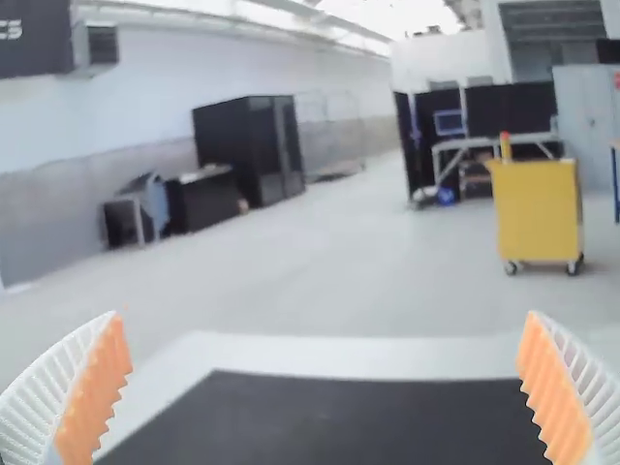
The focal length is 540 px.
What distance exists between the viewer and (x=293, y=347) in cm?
136.7

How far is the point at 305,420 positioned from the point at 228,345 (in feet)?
1.685

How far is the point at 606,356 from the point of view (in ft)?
3.191

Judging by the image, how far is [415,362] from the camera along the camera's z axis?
1160mm

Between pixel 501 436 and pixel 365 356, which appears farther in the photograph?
pixel 365 356

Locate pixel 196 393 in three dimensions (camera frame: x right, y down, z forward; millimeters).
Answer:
(-274, 340, 1144)

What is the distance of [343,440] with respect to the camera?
886mm

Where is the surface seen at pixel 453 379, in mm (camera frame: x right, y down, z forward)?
(282, 279, 1043)

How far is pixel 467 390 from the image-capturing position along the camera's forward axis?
0.985 m

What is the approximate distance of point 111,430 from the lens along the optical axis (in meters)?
0.988

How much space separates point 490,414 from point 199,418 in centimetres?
57.6

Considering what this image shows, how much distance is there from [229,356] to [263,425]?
0.409 m

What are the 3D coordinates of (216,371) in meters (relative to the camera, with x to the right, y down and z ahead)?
(-0.246, 0.312, 1.258)

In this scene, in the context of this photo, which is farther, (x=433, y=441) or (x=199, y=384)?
(x=199, y=384)

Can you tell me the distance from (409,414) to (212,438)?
374 millimetres

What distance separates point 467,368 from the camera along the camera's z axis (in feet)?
3.553

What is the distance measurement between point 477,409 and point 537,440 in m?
0.163

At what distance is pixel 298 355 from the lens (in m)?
1.309

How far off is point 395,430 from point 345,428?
95mm

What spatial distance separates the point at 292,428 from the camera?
948 millimetres

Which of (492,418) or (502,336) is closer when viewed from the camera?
(492,418)
